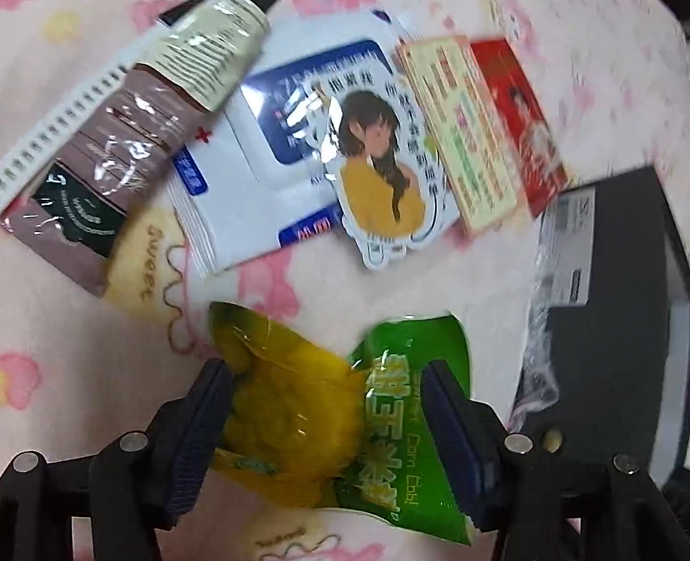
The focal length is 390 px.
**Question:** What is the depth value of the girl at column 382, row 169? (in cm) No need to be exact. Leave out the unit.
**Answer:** 19

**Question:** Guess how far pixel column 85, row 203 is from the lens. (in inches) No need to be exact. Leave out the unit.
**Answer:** 5

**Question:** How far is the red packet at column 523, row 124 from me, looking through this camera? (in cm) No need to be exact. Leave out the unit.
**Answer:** 27

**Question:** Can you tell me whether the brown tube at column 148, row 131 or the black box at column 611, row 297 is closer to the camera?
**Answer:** brown tube

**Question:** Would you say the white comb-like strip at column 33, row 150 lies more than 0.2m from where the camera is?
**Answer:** no

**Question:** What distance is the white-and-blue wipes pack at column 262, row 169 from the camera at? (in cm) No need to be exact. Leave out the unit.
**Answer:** 16

